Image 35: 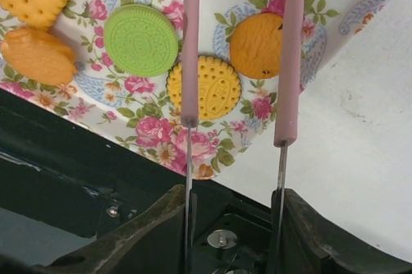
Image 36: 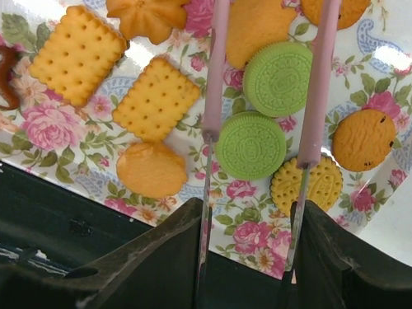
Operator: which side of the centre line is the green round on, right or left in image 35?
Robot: left
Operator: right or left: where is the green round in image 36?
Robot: right
